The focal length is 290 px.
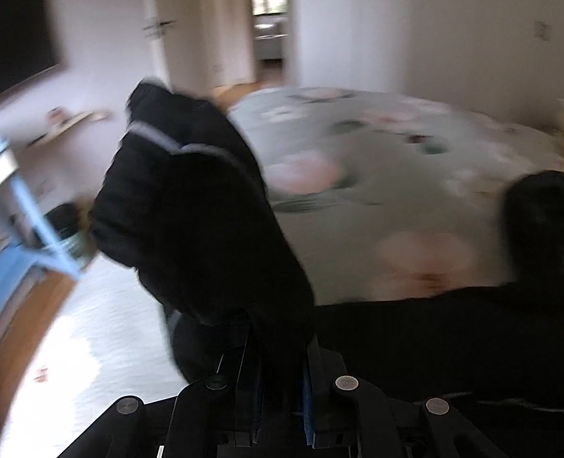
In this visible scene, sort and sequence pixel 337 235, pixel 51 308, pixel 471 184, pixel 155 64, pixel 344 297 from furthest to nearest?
pixel 155 64, pixel 51 308, pixel 471 184, pixel 337 235, pixel 344 297

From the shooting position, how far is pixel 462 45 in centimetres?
128.3

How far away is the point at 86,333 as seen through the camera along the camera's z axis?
0.32 metres

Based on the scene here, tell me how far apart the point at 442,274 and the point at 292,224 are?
0.808 feet

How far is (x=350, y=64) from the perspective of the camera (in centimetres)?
158.6

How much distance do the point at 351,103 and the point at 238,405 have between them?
1.07 meters

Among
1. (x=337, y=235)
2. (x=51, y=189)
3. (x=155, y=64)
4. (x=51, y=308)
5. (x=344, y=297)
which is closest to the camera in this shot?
(x=344, y=297)

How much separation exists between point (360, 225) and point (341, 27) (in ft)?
5.24

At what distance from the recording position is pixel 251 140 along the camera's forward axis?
732 millimetres

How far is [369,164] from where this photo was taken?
613 millimetres

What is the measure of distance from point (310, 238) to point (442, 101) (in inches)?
68.19

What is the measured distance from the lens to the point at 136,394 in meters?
0.26

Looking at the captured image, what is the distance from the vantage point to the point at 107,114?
1.65 meters

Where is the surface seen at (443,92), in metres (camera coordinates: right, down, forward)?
(1.034, -0.904, 1.522)

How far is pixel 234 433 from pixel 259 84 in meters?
4.12

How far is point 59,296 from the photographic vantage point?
1.05 meters

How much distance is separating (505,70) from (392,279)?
76.71 inches

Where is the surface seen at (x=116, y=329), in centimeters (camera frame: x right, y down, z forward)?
(-22.1, 13.0, 32.5)

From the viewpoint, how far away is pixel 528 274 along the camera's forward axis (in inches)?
12.45

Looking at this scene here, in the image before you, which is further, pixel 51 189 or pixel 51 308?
pixel 51 189

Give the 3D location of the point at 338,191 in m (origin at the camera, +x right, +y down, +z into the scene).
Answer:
(0.106, -0.071, 0.535)

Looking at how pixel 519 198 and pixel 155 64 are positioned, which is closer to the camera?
pixel 519 198

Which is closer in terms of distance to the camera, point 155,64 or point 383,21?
point 383,21
